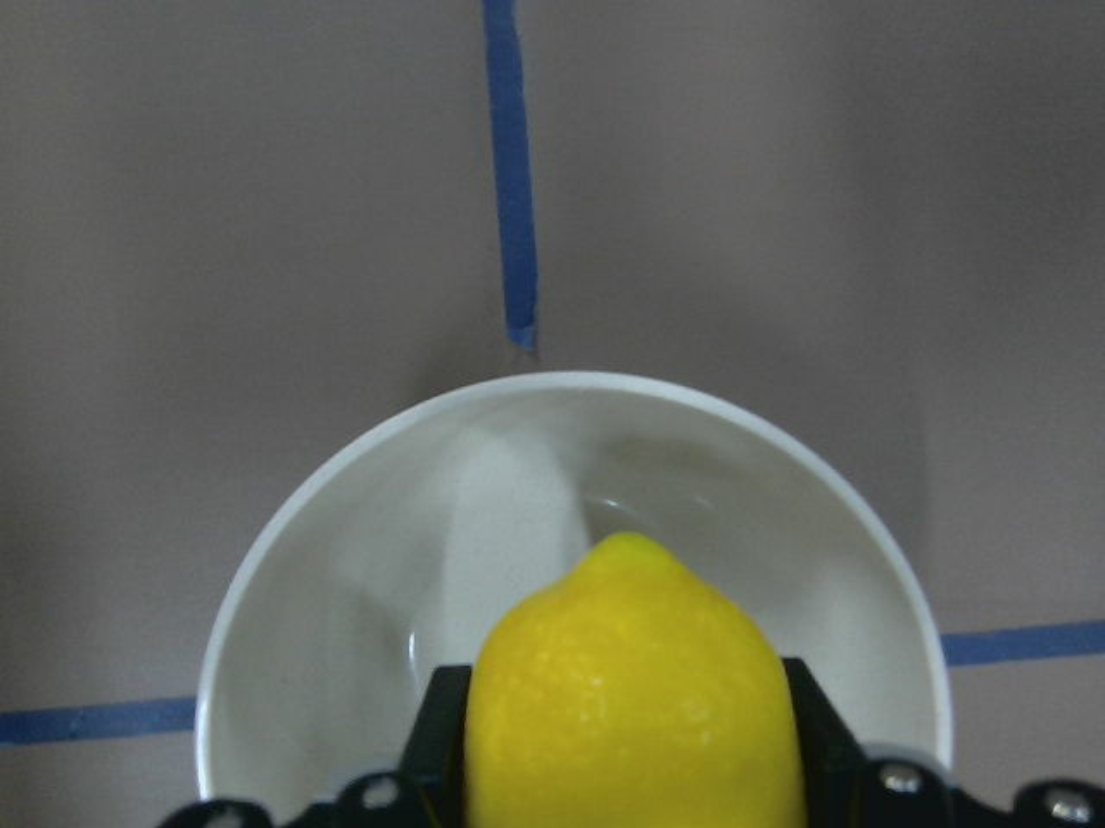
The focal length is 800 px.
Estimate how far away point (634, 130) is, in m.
0.225
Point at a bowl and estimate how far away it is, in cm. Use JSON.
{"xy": [377, 578], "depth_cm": 20.8}
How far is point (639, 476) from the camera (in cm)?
22.2
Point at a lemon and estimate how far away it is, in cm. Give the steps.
Location: (631, 697)
Opposite edges: (472, 680), (786, 680)
Size in the image = 786 - 472 = 314 px
Actual size ≈ 5.6 cm
Depth = focal length × actual size / size in the image = 800 × 5.6 / 314 = 14.3 cm
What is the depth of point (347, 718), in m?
0.201
